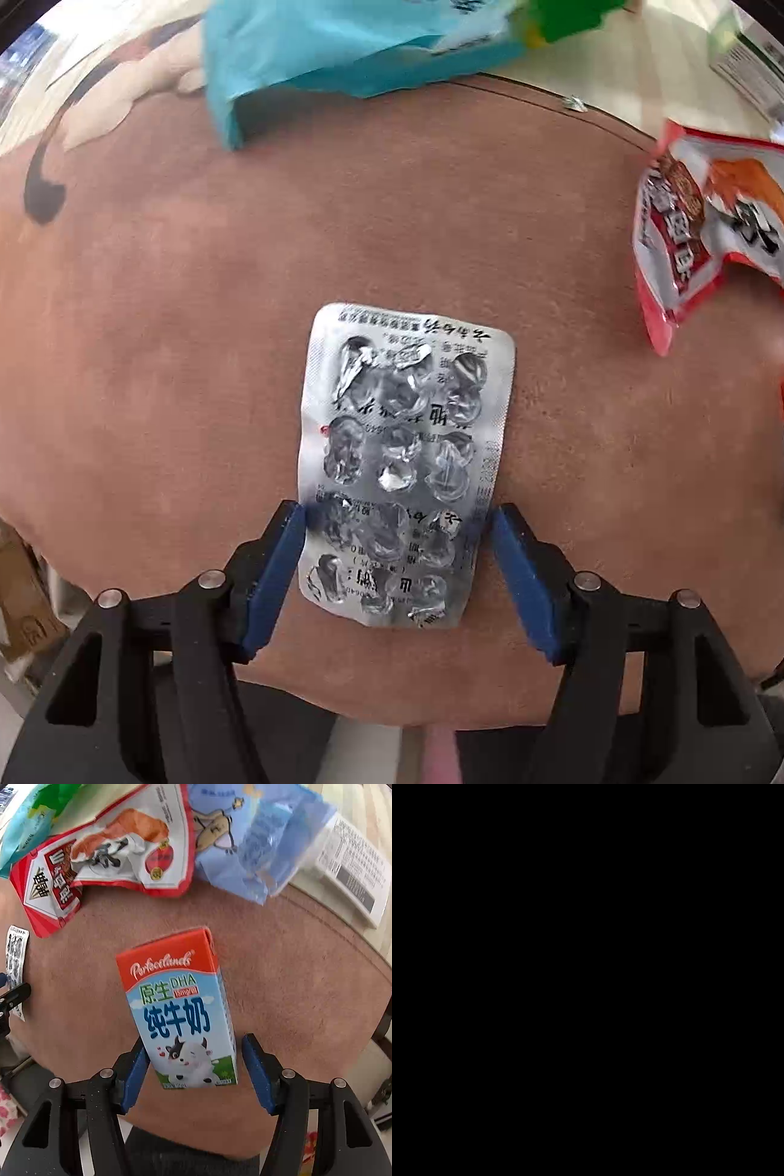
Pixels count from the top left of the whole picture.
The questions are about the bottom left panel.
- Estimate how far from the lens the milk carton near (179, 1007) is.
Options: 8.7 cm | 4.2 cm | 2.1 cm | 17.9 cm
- 8.7 cm
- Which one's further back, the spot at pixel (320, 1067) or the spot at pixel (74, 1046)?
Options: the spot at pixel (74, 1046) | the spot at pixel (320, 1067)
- the spot at pixel (74, 1046)
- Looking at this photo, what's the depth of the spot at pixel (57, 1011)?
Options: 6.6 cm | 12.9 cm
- 12.9 cm
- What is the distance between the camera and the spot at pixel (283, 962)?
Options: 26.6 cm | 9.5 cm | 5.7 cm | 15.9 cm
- 9.5 cm
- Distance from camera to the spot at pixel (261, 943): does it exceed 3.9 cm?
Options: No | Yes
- Yes
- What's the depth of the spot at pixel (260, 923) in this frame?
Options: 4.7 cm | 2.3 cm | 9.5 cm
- 9.5 cm
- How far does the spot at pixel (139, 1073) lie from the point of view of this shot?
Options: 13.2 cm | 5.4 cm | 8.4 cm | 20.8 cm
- 8.4 cm
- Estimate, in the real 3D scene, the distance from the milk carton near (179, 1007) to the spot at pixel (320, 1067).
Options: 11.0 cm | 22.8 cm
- 11.0 cm
